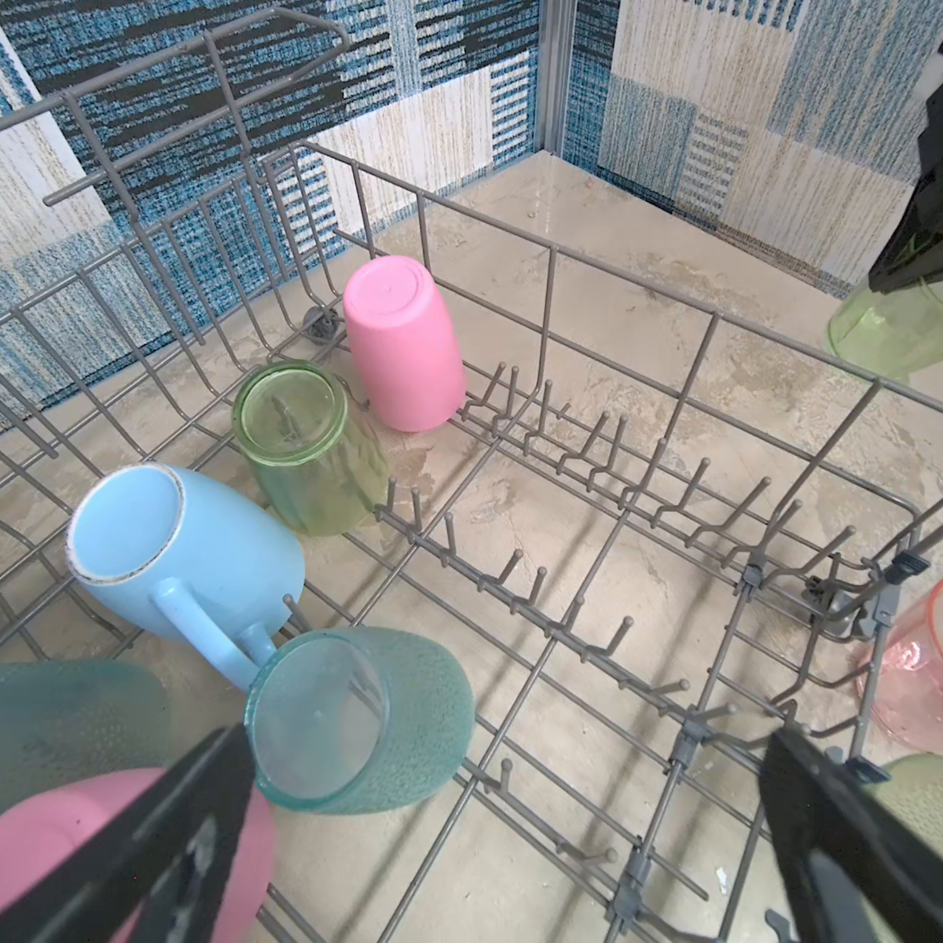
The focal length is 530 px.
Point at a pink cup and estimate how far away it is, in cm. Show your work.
Position in the image: (404, 348)
Edges: (353, 360), (452, 327)
Size in the image = √((452 - 353)² + (360 - 327)²) = 104 px
Actual size ≈ 6.9 cm
Depth = focal length · actual size / size in the image = 530 · 6.9 / 104 = 35.2 cm
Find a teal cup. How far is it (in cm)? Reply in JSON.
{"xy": [362, 702], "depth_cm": 19.0}
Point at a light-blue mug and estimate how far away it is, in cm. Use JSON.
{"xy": [179, 552], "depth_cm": 24.2}
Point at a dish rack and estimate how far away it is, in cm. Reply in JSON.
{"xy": [592, 440], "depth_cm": 42.7}
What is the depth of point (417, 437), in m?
0.46
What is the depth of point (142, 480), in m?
0.26
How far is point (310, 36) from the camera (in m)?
0.50
